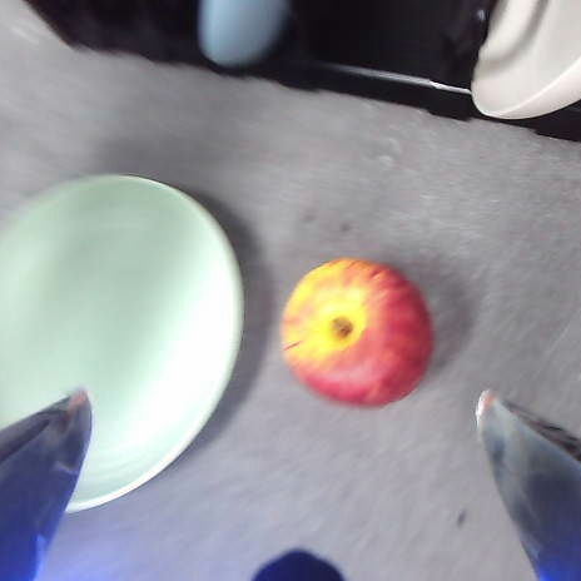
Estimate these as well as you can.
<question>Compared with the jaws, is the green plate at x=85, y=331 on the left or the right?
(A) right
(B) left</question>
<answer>(B) left</answer>
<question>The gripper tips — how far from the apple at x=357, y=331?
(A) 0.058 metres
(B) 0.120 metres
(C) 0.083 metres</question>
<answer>(B) 0.120 metres</answer>
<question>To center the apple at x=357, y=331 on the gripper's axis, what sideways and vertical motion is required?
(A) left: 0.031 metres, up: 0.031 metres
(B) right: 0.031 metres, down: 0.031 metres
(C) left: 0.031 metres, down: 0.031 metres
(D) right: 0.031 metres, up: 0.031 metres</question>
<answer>(B) right: 0.031 metres, down: 0.031 metres</answer>
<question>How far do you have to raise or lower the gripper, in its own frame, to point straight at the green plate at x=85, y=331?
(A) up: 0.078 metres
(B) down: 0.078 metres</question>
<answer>(B) down: 0.078 metres</answer>
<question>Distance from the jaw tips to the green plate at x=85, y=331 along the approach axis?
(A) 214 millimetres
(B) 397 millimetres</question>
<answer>(A) 214 millimetres</answer>
